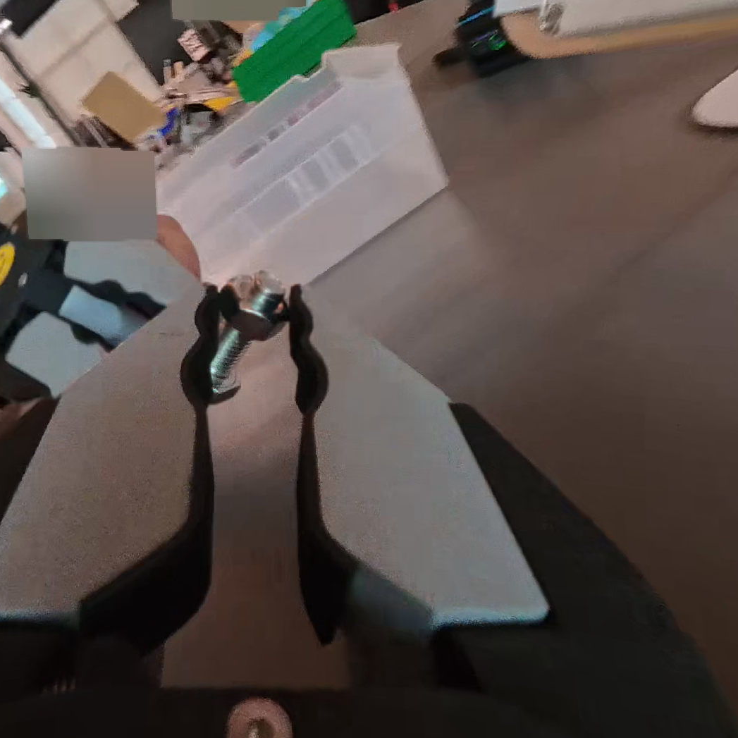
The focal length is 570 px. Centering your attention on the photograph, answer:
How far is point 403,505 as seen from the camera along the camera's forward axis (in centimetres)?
8.0

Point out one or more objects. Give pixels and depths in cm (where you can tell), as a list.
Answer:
- clear plastic box (312,165)
- silver bolt (234,345): 14.0 cm

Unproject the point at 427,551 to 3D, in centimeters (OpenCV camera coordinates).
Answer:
(0.6, 2.3, 7.5)

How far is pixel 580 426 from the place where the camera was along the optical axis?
221mm

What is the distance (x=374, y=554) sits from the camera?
2.85 inches

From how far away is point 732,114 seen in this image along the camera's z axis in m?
0.306

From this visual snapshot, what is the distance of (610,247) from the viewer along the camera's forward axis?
286mm

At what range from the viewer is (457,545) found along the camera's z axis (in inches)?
3.00

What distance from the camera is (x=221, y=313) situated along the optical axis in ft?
0.439

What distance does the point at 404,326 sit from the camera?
0.321m

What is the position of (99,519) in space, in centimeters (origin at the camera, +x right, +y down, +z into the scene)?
(-3.6, 2.0, 6.9)
